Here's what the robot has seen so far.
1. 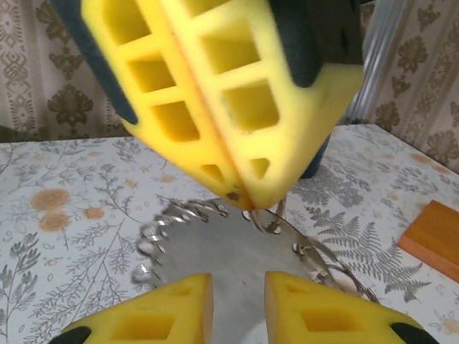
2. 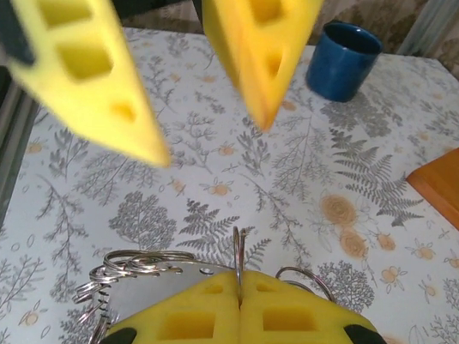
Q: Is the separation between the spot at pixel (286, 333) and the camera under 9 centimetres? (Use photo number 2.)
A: Yes
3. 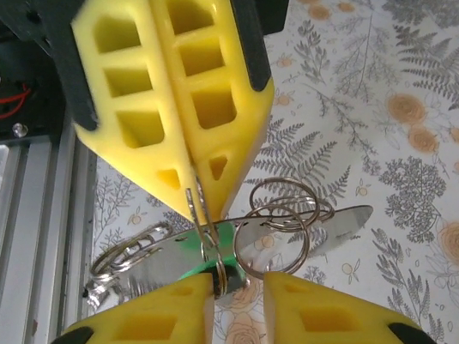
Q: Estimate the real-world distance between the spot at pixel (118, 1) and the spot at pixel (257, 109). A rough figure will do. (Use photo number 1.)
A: 3 centimetres
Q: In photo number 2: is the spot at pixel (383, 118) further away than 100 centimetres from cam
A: No
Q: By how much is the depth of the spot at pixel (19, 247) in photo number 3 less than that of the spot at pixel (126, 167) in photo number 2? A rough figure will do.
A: 7 centimetres
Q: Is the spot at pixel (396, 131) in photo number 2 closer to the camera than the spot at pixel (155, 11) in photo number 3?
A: No
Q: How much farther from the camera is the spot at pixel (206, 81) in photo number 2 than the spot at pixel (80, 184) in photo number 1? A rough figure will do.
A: 6 centimetres
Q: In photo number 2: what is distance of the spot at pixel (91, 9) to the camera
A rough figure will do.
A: 8 centimetres
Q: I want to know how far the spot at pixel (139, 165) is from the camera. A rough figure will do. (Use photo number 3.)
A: 8 centimetres
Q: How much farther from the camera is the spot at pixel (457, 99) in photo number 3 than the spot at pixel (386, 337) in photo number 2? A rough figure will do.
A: 7 centimetres
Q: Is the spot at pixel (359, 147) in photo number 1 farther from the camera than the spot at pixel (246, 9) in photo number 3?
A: Yes
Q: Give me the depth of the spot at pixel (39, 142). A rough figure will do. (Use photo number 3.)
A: 33 centimetres
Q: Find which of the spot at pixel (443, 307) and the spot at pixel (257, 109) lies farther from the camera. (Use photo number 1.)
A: The spot at pixel (443, 307)
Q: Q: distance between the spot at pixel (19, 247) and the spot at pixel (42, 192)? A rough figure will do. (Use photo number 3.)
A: 5 centimetres
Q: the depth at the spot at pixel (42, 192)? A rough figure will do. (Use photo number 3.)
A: 31 centimetres
